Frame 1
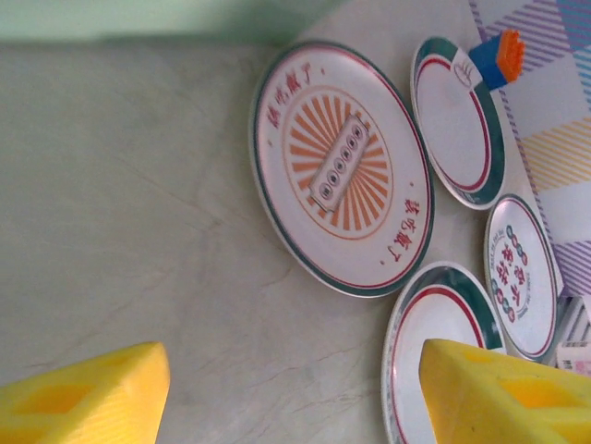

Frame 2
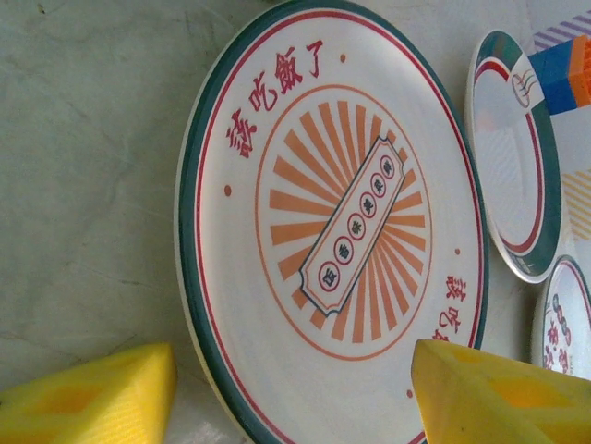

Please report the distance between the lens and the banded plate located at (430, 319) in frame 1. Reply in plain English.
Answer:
Its depth is about 29.4 cm.
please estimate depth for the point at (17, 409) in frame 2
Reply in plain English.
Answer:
I'd estimate 6.1 cm.
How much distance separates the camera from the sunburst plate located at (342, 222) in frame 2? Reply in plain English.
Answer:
Close to 14.4 cm.
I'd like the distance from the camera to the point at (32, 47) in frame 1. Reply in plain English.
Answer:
About 15.7 cm from the camera.
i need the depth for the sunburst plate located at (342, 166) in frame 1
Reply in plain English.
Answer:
The camera is 26.0 cm from the sunburst plate located at (342, 166) in frame 1.
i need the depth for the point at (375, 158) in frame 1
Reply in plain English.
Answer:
Approximately 28.7 cm.
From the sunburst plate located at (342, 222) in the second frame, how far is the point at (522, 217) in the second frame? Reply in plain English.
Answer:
I get 21.3 cm.
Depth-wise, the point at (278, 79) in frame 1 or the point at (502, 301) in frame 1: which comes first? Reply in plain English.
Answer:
The point at (278, 79) in frame 1 is nearer.
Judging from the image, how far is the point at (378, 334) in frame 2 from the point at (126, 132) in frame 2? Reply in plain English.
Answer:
About 12.1 cm.
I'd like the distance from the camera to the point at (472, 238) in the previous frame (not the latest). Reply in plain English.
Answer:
The depth is 37.1 cm.
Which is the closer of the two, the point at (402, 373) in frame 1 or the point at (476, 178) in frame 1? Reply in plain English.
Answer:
The point at (402, 373) in frame 1, it seems.
